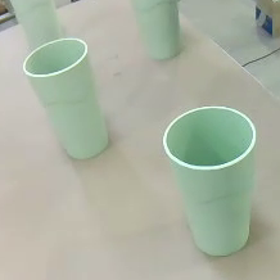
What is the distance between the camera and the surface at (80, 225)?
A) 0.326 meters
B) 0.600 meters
B
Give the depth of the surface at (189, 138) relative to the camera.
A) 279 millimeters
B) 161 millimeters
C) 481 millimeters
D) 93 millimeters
C
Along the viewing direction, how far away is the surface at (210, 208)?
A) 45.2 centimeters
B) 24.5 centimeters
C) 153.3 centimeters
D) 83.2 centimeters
A
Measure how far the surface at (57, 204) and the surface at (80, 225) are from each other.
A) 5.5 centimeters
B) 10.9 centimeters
A
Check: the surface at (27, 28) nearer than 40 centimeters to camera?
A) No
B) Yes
A
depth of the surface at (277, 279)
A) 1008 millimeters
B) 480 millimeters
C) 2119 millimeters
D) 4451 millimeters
B
